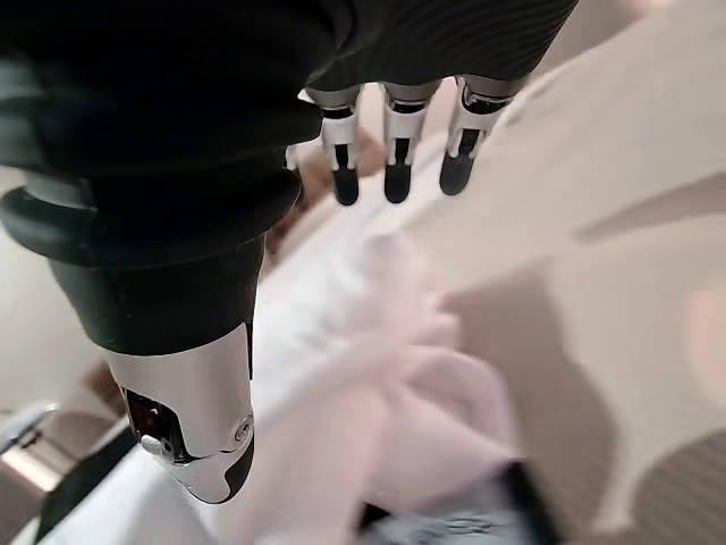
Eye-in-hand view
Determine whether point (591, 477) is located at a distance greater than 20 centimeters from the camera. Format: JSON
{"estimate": false}

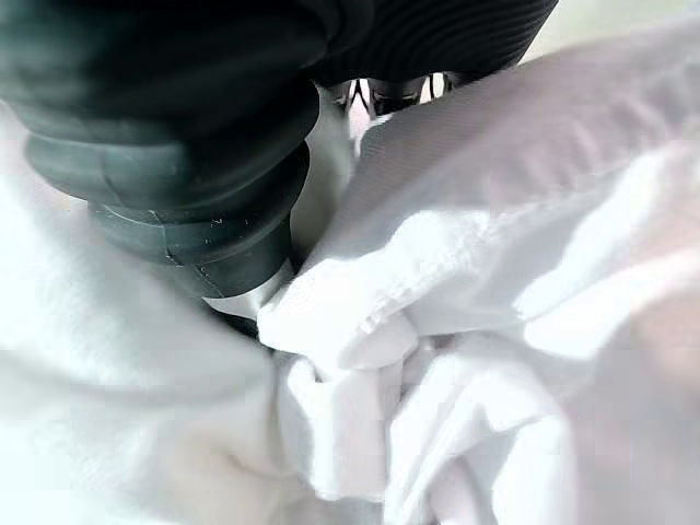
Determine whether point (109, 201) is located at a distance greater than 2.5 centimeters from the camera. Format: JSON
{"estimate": true}

